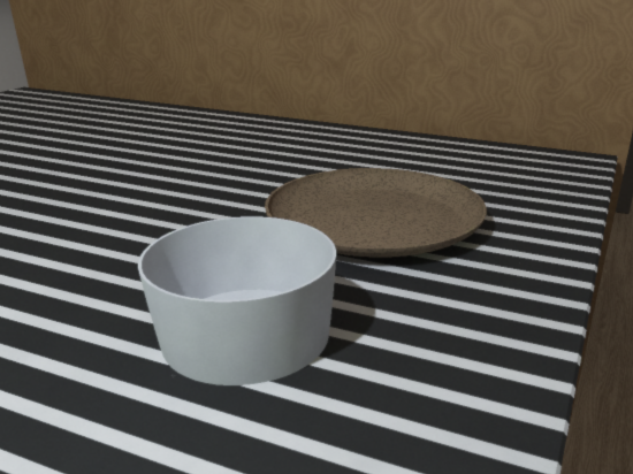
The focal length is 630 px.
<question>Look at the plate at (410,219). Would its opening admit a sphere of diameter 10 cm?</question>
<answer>Yes</answer>
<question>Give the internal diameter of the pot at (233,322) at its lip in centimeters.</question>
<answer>~11 cm</answer>
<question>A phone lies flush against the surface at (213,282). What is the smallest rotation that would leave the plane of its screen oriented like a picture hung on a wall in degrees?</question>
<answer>~6 deg</answer>
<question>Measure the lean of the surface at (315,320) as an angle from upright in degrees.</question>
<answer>~5 deg</answer>
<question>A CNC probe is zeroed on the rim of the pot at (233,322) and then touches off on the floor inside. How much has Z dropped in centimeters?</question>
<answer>~5 cm</answer>
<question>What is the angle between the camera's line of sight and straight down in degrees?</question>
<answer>~66 deg</answer>
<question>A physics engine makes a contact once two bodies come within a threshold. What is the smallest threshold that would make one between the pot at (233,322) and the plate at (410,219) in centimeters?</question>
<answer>~5 cm</answer>
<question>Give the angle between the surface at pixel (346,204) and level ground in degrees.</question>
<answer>~0 deg</answer>
